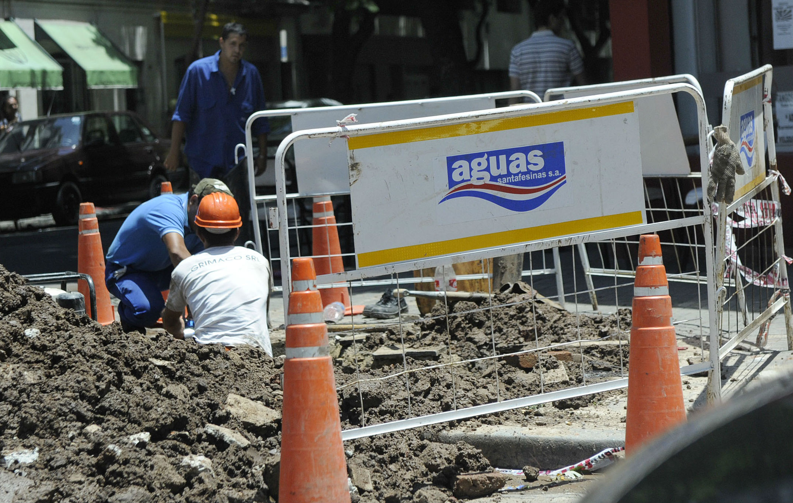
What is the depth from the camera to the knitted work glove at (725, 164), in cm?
830.5
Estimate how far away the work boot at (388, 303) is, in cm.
1356.2
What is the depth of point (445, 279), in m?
12.773
